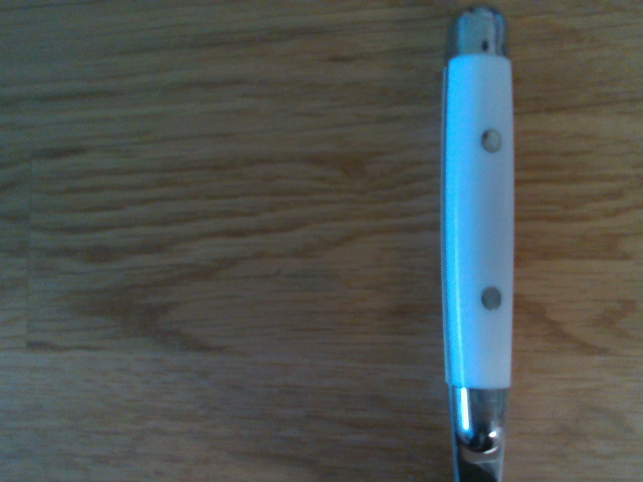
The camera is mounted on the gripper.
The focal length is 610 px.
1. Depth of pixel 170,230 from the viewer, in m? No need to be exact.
Somewhere near 0.15 m.
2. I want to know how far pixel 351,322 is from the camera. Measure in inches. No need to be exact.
About 6 in from the camera.
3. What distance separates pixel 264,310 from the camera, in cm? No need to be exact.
Approximately 15 cm.
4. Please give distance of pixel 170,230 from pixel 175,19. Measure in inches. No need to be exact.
~2 in
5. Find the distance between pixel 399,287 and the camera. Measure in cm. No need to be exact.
The depth is 15 cm.
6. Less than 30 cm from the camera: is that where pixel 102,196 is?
Yes.
